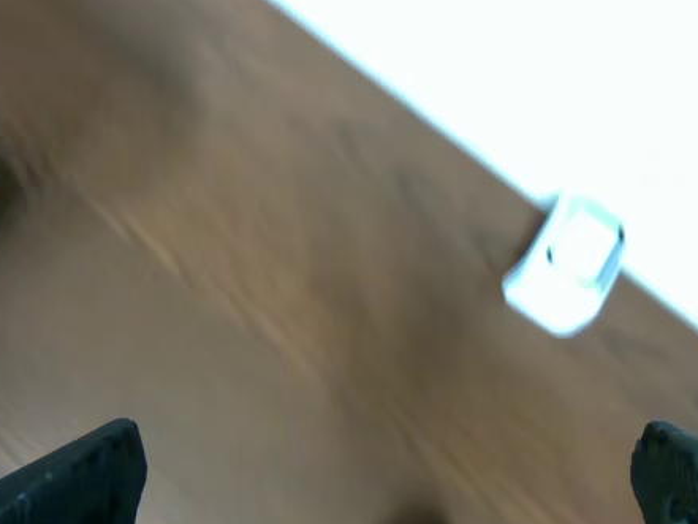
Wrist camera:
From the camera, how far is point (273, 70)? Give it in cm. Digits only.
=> 59.9
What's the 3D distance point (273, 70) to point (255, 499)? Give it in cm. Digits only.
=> 45.0
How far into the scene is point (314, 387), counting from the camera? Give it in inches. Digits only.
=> 18.1
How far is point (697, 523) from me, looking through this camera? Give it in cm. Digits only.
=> 7.5
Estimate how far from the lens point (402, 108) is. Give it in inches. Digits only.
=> 24.8
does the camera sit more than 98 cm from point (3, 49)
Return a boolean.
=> False
